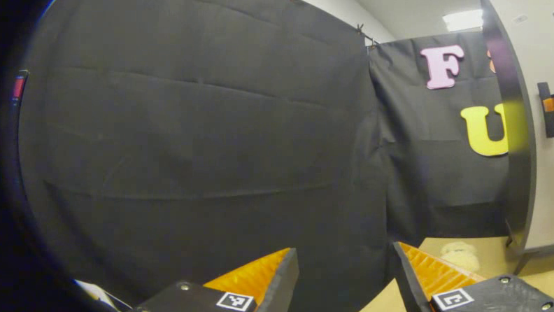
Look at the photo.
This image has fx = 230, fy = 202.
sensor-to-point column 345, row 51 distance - 1.132 m
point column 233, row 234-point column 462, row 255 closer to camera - point column 462, row 255
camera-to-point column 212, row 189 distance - 0.696 m
